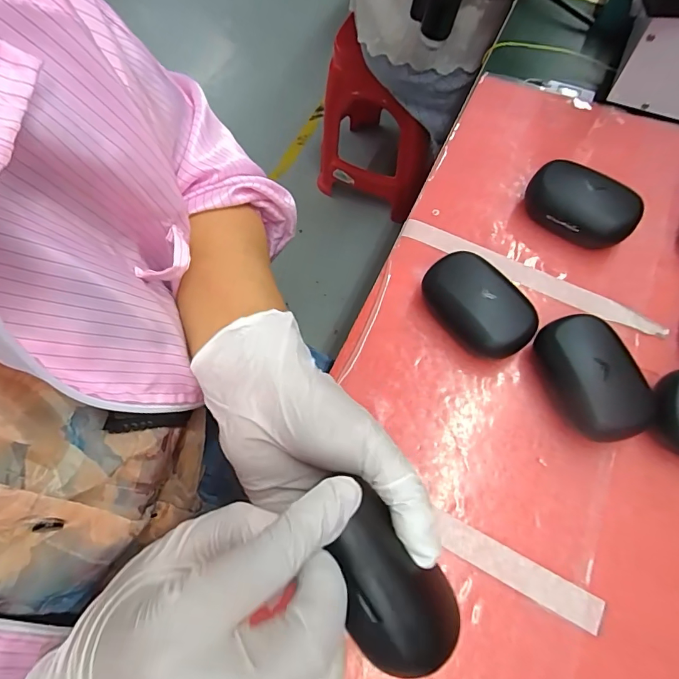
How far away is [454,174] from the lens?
1.269ft

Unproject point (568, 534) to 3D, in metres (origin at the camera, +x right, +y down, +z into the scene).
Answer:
(0.144, 0.122, 0.267)

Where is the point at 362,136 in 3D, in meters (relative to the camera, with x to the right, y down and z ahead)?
(0.083, -0.714, 1.494)

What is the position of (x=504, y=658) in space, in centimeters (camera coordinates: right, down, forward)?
(9.4, 18.2, 24.2)

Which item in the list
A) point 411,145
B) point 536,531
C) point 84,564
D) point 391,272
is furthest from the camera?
point 411,145

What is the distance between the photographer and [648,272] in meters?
0.342

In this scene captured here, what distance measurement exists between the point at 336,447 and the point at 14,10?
19.5 cm

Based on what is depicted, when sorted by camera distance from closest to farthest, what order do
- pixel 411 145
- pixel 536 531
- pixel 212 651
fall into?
1. pixel 212 651
2. pixel 536 531
3. pixel 411 145

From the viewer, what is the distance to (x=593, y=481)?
10.96 inches

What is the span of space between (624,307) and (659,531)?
0.158m

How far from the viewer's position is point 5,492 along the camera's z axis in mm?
158

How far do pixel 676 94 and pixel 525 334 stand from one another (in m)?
0.300

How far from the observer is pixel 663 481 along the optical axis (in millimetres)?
279

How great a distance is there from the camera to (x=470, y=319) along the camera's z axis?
293mm

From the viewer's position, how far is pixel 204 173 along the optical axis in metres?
0.264

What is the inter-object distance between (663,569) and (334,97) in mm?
1141

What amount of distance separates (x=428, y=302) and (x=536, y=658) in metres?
0.230

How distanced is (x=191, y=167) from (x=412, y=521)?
9.18 inches

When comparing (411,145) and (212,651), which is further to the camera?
(411,145)

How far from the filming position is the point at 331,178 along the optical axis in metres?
1.315

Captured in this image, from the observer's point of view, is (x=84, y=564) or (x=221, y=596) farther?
(x=84, y=564)

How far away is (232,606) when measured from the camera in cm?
13.8

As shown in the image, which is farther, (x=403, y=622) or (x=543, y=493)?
(x=543, y=493)
